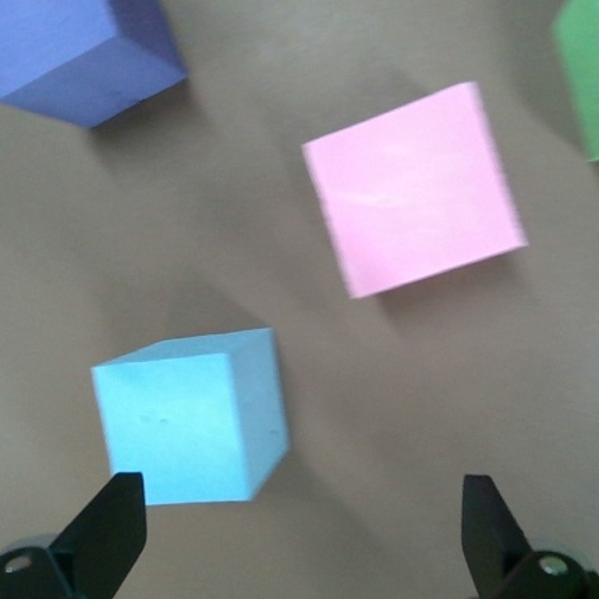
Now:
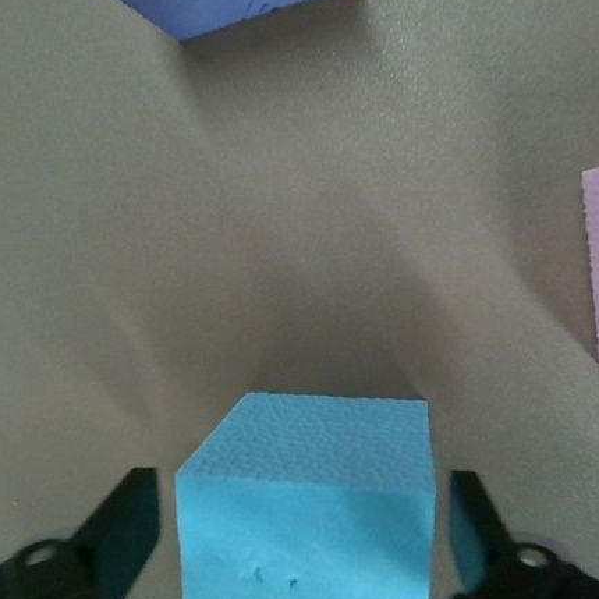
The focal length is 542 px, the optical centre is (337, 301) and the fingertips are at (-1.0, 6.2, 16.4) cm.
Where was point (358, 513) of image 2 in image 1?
[190, 372]
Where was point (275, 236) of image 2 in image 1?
[165, 237]
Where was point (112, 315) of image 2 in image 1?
[76, 303]
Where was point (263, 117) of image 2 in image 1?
[146, 165]
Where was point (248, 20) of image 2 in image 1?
[128, 109]
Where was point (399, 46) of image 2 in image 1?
[215, 109]
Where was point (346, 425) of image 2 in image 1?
[204, 340]
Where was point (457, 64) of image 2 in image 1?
[249, 114]
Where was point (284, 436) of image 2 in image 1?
[165, 349]
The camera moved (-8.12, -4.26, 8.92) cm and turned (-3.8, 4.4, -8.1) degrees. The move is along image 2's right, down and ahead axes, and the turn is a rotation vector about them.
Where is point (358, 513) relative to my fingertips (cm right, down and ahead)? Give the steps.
Match in image 1: (190, 372)
Lens distortion: small
Corrected for the turn = (190, 372) rotated by (3.8, -4.4, 8.1) degrees = (139, 312)
Disparity in x = 139 - 358 = -219 px
Pixels from centre = 139 - 337 = -198 px
Depth = (focal length * move right - pixels from centre * move ahead) / disparity = (542 * (-8.12) - (-198) * 8.92) / (-219) = (-4401.04 - (-1766.16)) / (-219) = -2634.88 / (-219) = 12.0 cm
Right of the camera = (x - centre x) * depth / focal length = (358 - 337) * 12.0 / 542 = 0.5 cm
Down from the camera = (y - centre y) * depth / focal length = (513 - 301) * 12.0 / 542 = 4.7 cm
From the fingertips = (right, down, depth) - fingertips = (0.5, 4.7, 12.0) - (-1.0, 6.2, 16.4) = (1.5, -1.5, -4.4) cm
Between the fingers? no
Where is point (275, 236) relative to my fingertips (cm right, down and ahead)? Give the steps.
Match in image 1: (165, 237)
Lens distortion: small
Corrected for the turn = (165, 237) rotated by (3.8, -4.4, 8.1) degrees = (130, 170)
Disparity in x = 130 - 275 = -145 px
Pixels from centre = 130 - 337 = -207 px
Depth = (focal length * move right - pixels from centre * move ahead) / disparity = (542 * (-8.12) - (-207) * 8.92) / (-145) = (-4401.04 - (-1846.44)) / (-145) = -2554.6 / (-145) = 17.6 cm
Right of the camera = (x - centre x) * depth / focal length = (275 - 337) * 17.6 / 542 = -2.0 cm
Down from the camera = (y - centre y) * depth / focal length = (236 - 301) * 17.6 / 542 = -2.1 cm
From the fingertips = (right, down, depth) - fingertips = (-2.0, -2.1, 17.6) - (-1.0, 6.2, 16.4) = (-1.0, -8.3, 1.2) cm
Between the fingers? no
